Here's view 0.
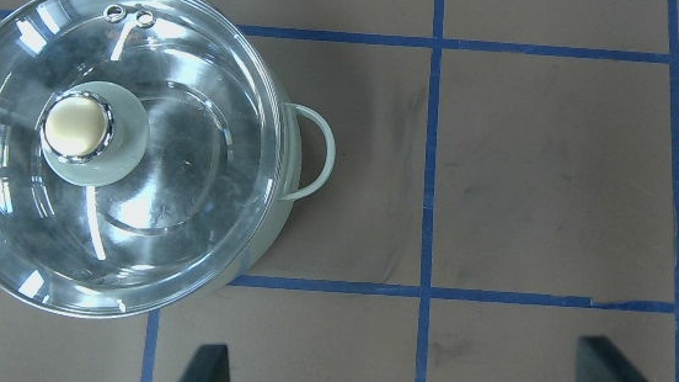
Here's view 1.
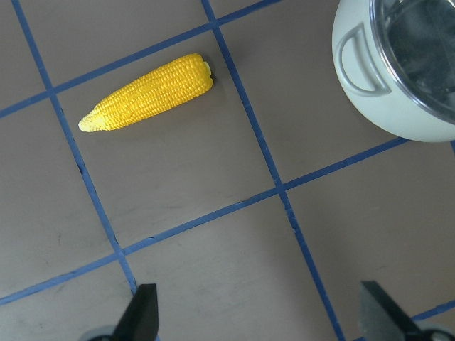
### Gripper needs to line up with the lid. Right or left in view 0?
left

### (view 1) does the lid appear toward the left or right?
right

